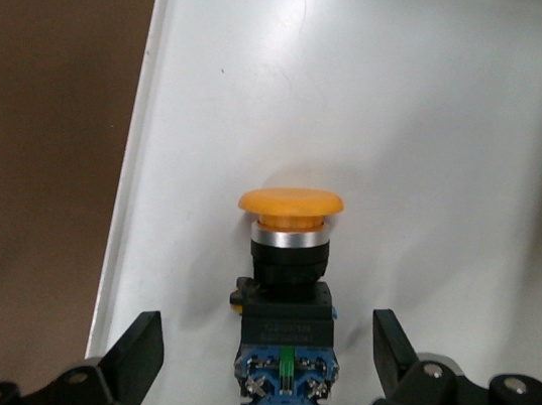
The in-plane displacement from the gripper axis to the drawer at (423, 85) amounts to 6.6 centimeters to the right and 9.8 centimeters up.
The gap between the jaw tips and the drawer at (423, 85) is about 11.9 centimeters.
